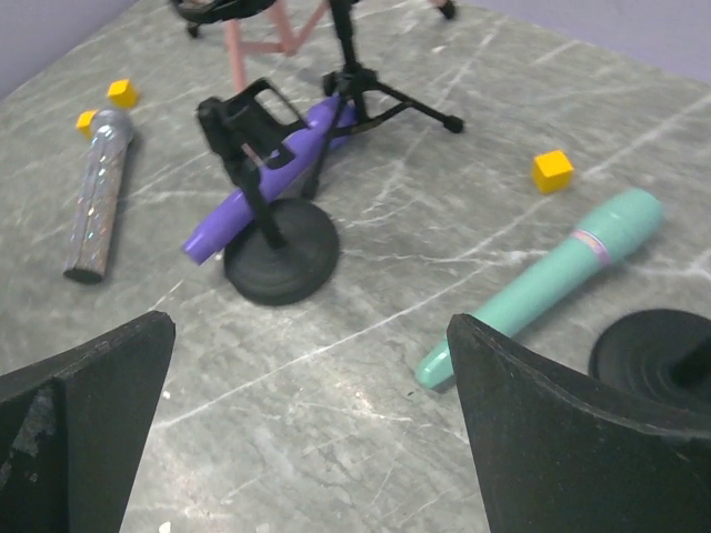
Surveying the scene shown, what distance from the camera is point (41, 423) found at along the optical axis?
3.19 inches

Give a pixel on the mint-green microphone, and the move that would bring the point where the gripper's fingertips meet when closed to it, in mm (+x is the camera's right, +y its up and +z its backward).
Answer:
[557,277], offset (170, 10, -232)

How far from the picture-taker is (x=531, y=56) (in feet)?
1.806

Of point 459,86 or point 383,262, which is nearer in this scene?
point 383,262

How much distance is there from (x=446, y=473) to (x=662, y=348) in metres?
0.181

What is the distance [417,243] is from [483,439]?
342 millimetres

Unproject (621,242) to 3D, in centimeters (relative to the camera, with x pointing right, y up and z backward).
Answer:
(20.5, 1.9, -38.5)

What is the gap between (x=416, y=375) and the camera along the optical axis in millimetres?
393

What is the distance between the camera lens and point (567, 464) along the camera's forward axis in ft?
0.260

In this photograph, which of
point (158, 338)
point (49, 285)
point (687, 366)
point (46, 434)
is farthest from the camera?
point (49, 285)

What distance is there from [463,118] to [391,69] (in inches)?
4.78

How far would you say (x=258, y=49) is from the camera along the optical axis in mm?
563

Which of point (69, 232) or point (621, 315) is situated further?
point (69, 232)

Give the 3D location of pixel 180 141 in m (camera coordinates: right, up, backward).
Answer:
(-0.216, 0.154, -0.580)

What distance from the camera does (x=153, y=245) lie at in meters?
0.505

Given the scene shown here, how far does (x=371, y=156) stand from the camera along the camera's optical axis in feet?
1.696

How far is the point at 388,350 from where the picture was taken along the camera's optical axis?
0.408 meters

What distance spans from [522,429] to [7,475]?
0.091 metres
